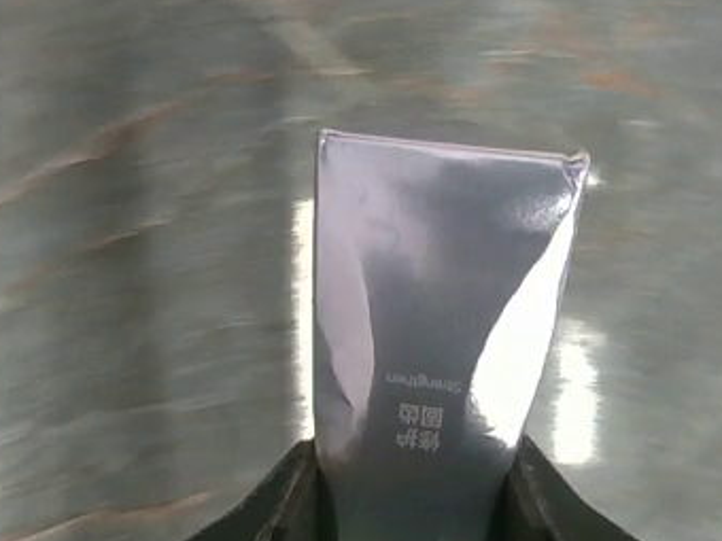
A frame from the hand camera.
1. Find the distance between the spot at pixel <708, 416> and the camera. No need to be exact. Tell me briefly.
Somewhere near 29 centimetres.
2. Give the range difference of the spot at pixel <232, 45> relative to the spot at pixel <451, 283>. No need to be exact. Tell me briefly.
10 centimetres.
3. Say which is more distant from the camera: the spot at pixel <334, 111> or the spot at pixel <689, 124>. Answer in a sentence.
That would be the spot at pixel <689, 124>.
